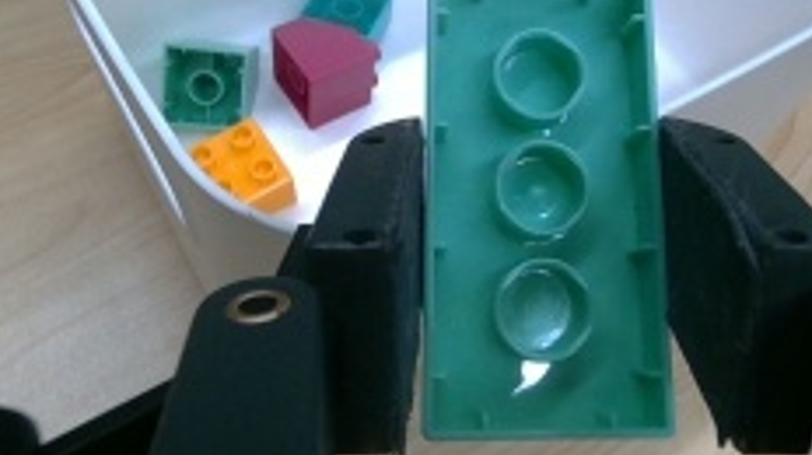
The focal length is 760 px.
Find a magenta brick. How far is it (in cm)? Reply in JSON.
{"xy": [323, 54], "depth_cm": 29.4}
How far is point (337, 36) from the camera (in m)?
0.300
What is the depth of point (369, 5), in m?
0.331
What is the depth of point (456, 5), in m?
0.120
